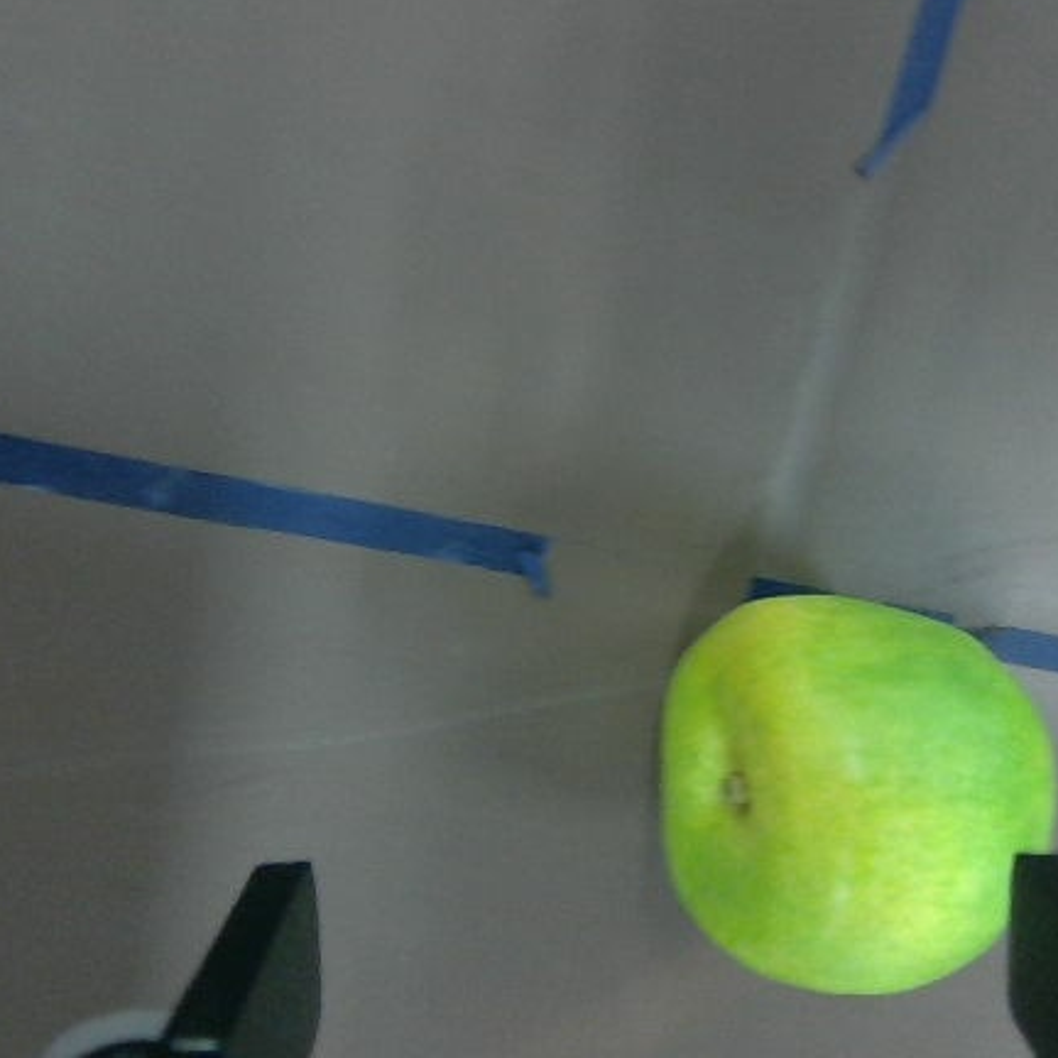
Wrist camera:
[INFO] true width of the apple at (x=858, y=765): 7.8 centimeters
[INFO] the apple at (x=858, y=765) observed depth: 20.8 centimeters
